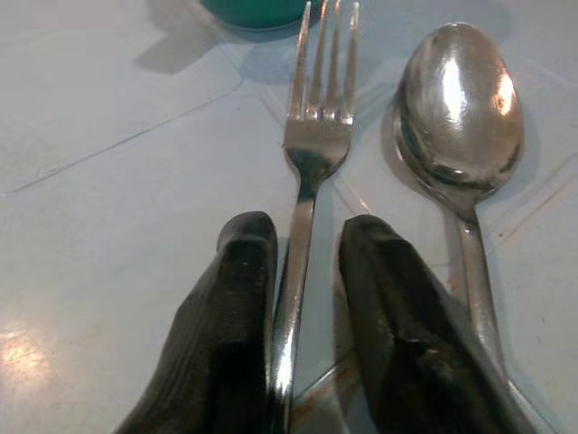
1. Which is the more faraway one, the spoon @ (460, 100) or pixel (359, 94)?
Pixel (359, 94) is deeper.
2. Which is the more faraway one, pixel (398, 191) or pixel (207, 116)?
Pixel (207, 116) is deeper.
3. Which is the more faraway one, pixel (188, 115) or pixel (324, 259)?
Pixel (188, 115) is deeper.
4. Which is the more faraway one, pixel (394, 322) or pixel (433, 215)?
Pixel (433, 215) is deeper.
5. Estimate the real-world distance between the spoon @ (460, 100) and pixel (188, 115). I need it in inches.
Around 3.8 inches, point to point.
